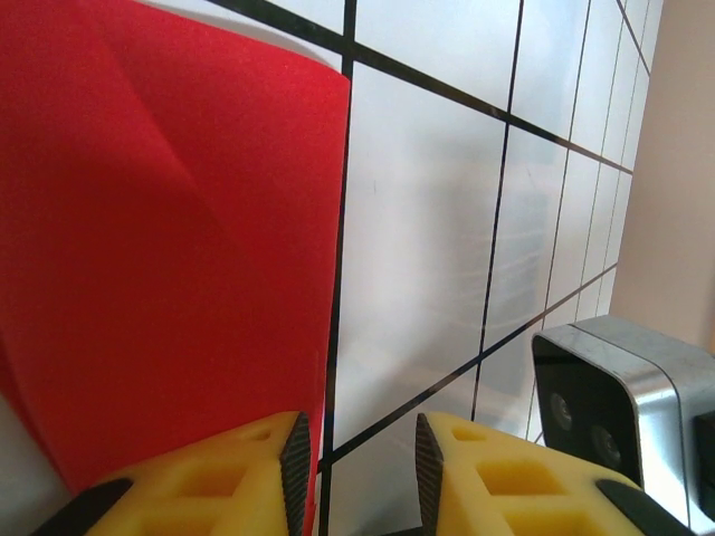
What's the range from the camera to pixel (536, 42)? 19 centimetres
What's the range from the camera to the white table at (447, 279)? 15 centimetres
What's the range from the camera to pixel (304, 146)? 8 centimetres
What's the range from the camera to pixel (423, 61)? 12 centimetres
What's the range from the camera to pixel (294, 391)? 9 centimetres
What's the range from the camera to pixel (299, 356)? 9 centimetres
